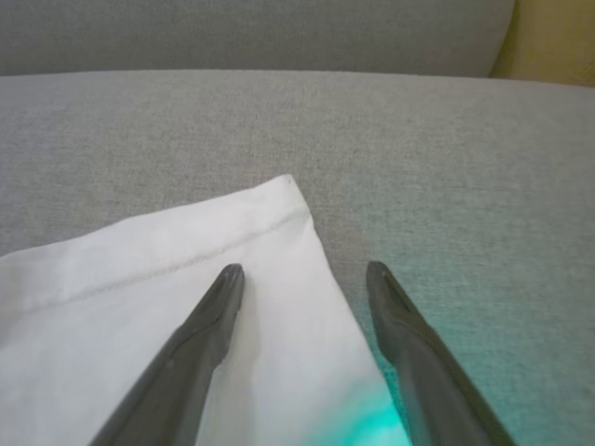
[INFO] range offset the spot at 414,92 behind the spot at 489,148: 22 mm
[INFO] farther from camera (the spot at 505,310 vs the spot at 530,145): the spot at 530,145
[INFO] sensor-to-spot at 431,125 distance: 140 mm
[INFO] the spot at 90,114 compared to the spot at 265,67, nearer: the spot at 90,114
